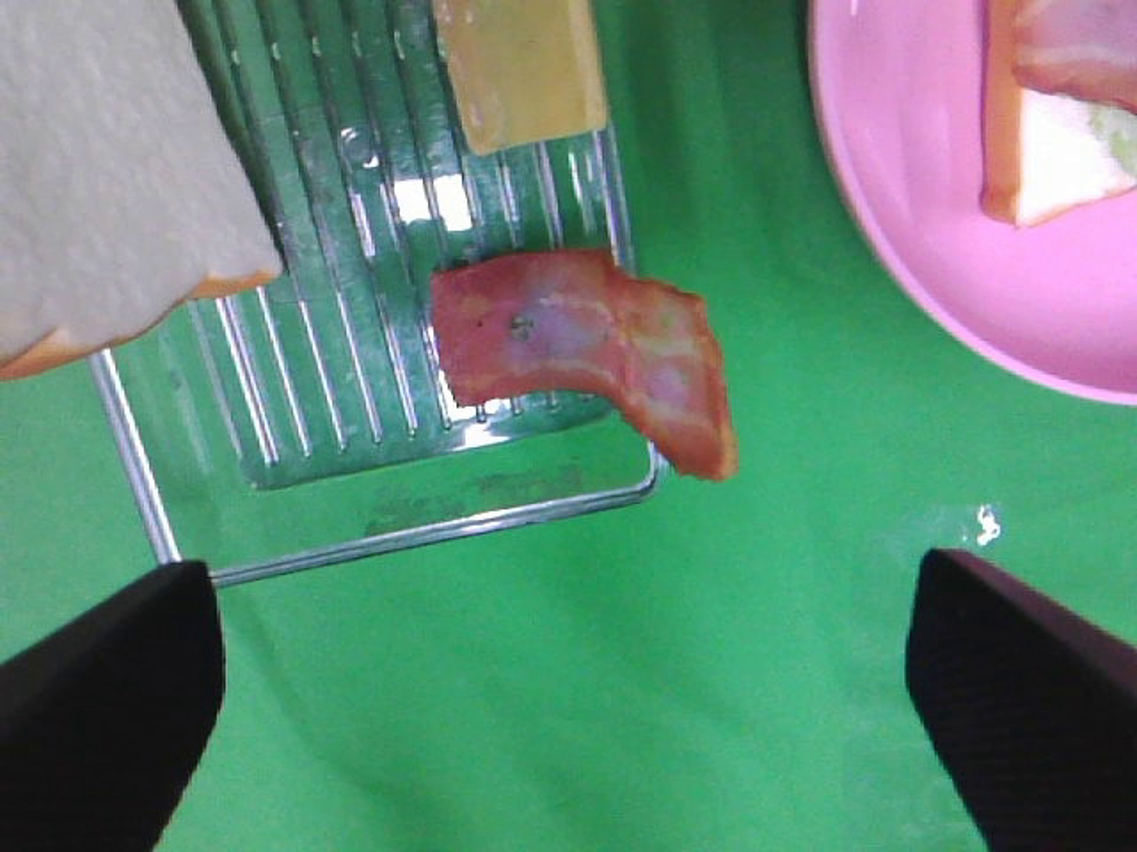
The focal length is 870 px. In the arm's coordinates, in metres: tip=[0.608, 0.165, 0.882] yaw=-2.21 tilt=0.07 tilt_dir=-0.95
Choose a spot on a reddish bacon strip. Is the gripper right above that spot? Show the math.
Reddish bacon strip: pixel (546, 320)
Spot straight below the gripper: (546, 348)
Error right in the picture ≈ -0.001 m
Error up in the picture ≈ 0.009 m
Picture right, in the arm's axes = (cos(yaw), sin(yaw)) = (cos(-2.21), sin(-2.21)) = (-0.597, -0.803)
Picture up, in the arm's axes = (-sin(yaw), cos(yaw)) = (0.803, -0.597)
Move = error right × picture right + error up × picture up = -0.001 × (-0.597, -0.803) + 0.009 × (0.803, -0.597) = (0.008, -0.005) m
Target = tip + move = (0.608, 0.165) + (0.008, -0.005) = (0.616, 0.160) m
Distance to move = √(0.008² + (-0.005)²) = 0.009 m
Lined up (within 0.02 m)? 0.009 < 0.02, so yes
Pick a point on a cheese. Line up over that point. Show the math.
Cheese: pixel (523, 57)
Spot straight below the gripper: (546, 348)
Error right in the picture ≈ -0.008 m
Error up in the picture ≈ 0.080 m
Picture right, in the arm's axes = (cos(yaw), sin(yaw)) = (cos(-2.21), sin(-2.21)) = (-0.597, -0.803)
Picture up, in the arm's axes = (-sin(yaw), cos(yaw)) = (0.803, -0.597)
Move = error right × picture right + error up × picture up = -0.008 × (-0.597, -0.803) + 0.080 × (0.803, -0.597) = (0.069, -0.041) m
Target = tip + move = (0.608, 0.165) + (0.069, -0.041) = (0.677, 0.124) m
Distance to move = √(0.069² + (-0.041)²) = 0.080 m
Already lined up (within 0.02 m)? 0.080 ≥ 0.02, so no
